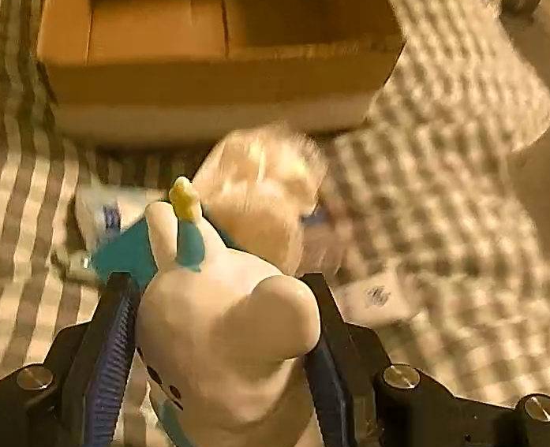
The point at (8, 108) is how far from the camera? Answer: 28.9 cm
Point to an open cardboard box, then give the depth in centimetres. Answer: (218, 82), 26.2 cm
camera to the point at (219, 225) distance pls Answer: 20.7 cm
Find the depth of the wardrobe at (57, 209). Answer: Not in view
